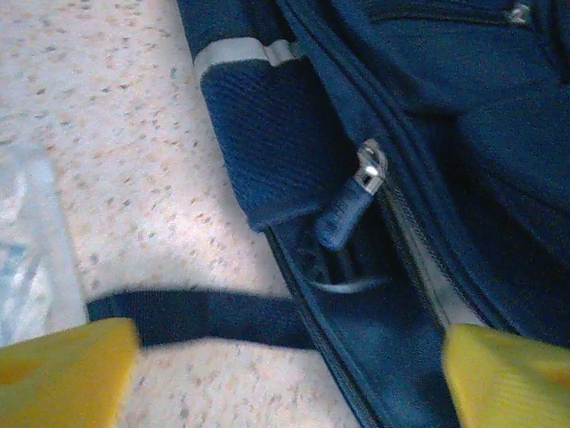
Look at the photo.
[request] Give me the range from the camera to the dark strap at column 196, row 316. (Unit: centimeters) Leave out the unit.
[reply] 16.7
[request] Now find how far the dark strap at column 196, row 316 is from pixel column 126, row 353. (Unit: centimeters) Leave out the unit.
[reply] 7.6
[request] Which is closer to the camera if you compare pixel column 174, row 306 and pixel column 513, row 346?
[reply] pixel column 513, row 346
